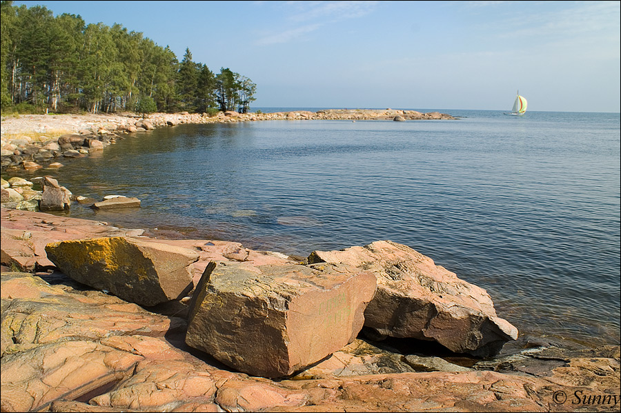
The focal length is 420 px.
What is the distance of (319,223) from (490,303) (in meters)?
11.4

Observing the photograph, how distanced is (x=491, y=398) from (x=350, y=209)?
700 inches

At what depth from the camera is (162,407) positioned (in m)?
5.04

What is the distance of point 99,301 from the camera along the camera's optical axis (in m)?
8.73

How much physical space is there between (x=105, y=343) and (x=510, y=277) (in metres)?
12.9

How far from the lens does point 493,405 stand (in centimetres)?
588

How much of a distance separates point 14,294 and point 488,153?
53514 millimetres

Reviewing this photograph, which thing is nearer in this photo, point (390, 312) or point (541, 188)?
point (390, 312)

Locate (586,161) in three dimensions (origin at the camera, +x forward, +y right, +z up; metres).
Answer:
(45.66, 29.70, 4.83)

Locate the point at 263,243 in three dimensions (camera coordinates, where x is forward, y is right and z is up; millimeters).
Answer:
(17609, -1935, -1548)

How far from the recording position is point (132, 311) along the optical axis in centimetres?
855

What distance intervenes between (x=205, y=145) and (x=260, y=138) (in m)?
14.6

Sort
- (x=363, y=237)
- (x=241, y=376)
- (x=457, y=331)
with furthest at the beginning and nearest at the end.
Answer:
(x=363, y=237)
(x=457, y=331)
(x=241, y=376)

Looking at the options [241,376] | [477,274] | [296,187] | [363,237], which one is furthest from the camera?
[296,187]

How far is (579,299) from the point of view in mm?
13148

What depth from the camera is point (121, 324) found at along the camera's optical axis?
761cm

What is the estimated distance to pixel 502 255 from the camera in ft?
55.0

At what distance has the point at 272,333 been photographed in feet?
21.3

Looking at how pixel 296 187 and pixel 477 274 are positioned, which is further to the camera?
pixel 296 187

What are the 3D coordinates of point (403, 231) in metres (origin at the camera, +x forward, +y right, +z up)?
(19.77, 4.36, -1.16)

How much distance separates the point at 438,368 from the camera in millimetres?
8492

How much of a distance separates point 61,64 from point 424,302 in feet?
252

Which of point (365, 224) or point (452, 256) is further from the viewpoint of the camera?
point (365, 224)
